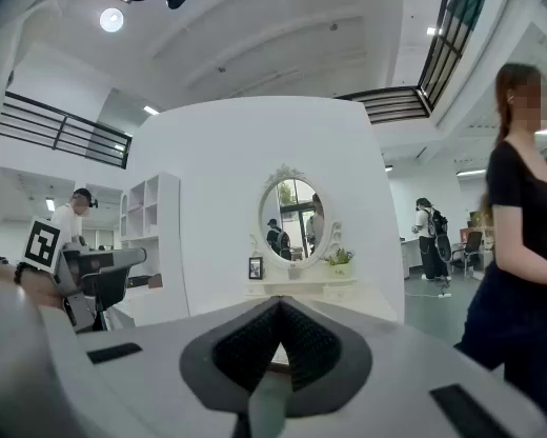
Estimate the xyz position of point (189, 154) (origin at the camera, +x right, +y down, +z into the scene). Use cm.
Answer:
(-95.2, -73.4, 163.6)

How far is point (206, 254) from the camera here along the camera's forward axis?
1.403m

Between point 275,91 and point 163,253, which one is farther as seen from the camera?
point 275,91

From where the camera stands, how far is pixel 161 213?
4.649 ft

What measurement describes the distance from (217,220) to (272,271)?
2.200ft

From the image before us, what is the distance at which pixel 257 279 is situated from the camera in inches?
42.54

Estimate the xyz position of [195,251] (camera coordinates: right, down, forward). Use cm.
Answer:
(-77.2, 31.3, 147.0)

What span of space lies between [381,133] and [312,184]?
2.523 metres

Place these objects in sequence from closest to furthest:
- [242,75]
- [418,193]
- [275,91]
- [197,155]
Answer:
[197,155] → [418,193] → [242,75] → [275,91]

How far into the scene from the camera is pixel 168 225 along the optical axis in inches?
58.17

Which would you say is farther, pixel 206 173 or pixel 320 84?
pixel 320 84

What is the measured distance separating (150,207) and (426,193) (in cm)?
543.1

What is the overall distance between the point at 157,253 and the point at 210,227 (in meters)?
0.804

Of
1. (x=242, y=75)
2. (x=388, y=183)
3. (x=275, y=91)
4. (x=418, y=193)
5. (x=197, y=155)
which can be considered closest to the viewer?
(x=388, y=183)

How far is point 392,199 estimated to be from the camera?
0.873 m

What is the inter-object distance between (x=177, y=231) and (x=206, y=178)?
0.649 meters

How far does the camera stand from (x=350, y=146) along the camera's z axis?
991 mm

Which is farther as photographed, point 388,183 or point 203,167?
point 203,167

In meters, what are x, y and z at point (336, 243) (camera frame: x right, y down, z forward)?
(0.393, 0.155, 0.950)

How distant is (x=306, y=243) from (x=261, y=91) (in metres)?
5.467

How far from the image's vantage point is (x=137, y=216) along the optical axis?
5.072 feet

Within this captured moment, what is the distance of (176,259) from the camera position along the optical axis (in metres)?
1.497

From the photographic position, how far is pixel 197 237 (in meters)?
1.470
